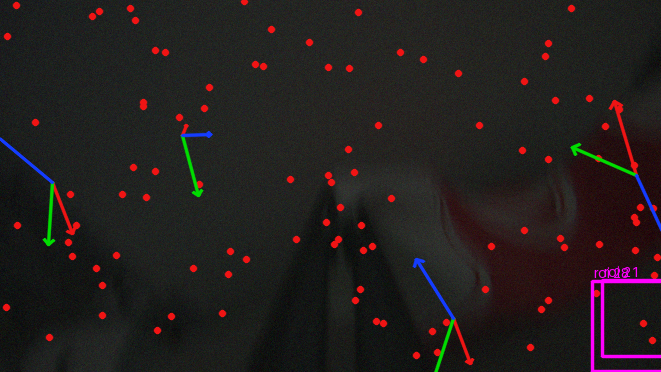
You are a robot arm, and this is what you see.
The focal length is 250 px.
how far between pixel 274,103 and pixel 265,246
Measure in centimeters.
Around 28.3 cm.
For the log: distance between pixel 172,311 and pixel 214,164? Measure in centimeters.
About 36.0 cm.
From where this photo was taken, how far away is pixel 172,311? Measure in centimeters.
Estimated at 51.2 cm.
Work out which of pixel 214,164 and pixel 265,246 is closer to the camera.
Pixel 214,164 is closest.
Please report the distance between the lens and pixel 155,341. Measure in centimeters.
That's 58.8 cm.
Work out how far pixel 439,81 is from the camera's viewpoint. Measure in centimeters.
Maybe 41.0 cm.
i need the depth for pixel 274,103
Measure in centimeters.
Its depth is about 35.9 cm.
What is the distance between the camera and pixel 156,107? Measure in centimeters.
Looks like 32.3 cm.
